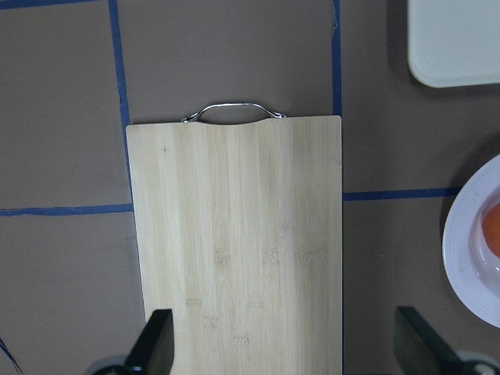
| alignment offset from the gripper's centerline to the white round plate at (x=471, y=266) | 23.6 centimeters to the right, 5.6 centimeters down. |
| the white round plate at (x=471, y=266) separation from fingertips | 34.3 centimeters. |
